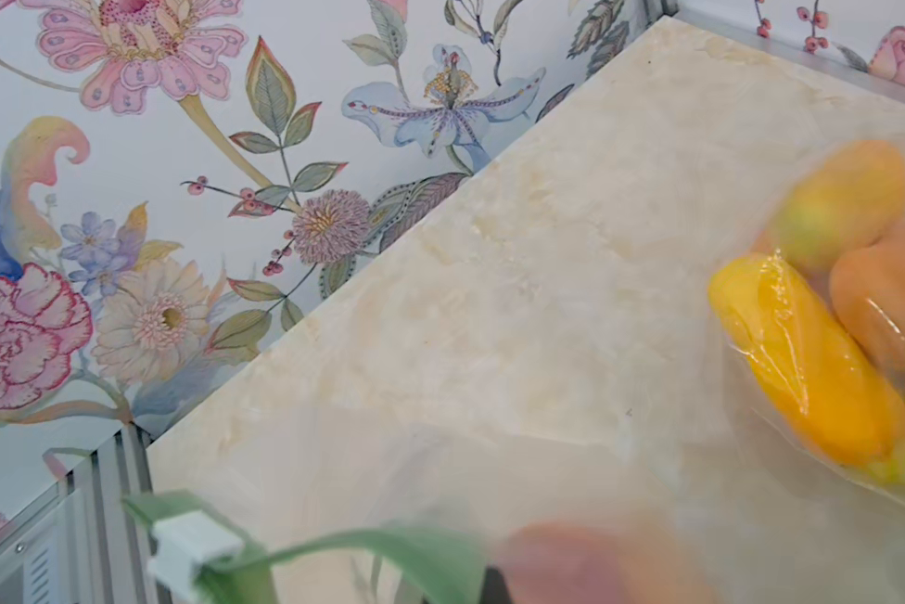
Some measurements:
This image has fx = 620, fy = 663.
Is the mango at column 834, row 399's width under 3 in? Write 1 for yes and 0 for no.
1

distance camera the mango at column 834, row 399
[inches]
The mango at column 834, row 399 sits about 11.3 in away.

